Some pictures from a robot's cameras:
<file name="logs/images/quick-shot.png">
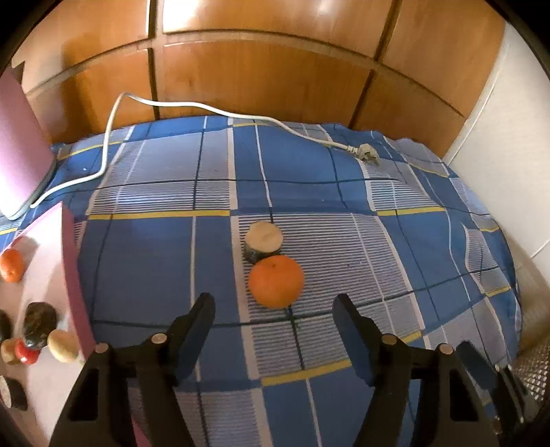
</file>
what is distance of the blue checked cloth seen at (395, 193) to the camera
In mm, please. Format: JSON {"answer_mm": 249}
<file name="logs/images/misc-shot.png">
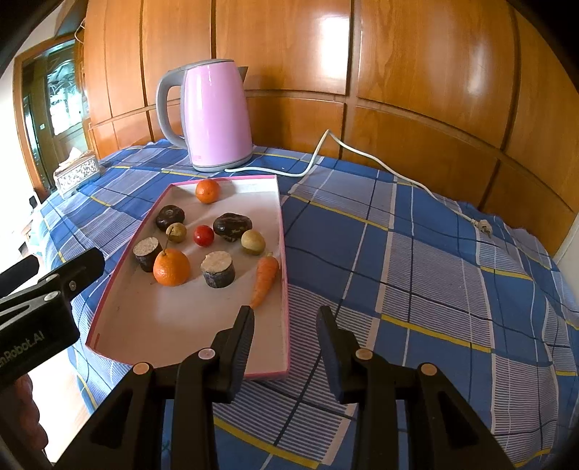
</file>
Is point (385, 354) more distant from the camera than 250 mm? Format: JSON {"answer": false}
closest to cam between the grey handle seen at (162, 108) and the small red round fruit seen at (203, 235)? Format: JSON {"answer": "small red round fruit"}
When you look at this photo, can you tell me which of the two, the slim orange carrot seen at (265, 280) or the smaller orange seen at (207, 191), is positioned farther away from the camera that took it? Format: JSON {"answer": "smaller orange"}
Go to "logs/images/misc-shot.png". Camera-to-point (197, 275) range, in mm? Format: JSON {"answer_mm": 232}
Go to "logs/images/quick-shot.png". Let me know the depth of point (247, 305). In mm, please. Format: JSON {"answer_mm": 161}
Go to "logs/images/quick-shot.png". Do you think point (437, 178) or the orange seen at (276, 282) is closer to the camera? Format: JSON {"answer": "orange seen at (276, 282)"}
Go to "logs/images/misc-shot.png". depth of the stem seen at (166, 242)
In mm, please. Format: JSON {"answer_mm": 265}
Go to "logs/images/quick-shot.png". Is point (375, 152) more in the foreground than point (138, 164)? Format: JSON {"answer": false}
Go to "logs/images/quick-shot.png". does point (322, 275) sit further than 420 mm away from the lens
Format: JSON {"answer": false}
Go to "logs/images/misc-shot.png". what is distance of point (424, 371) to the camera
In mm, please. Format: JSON {"answer_mm": 61}
